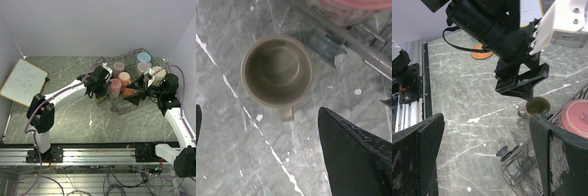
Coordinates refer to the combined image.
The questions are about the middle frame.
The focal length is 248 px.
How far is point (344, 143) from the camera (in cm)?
11.0
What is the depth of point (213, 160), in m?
0.300
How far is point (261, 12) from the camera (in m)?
0.264
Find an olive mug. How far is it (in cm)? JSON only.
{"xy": [277, 71], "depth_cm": 26.9}
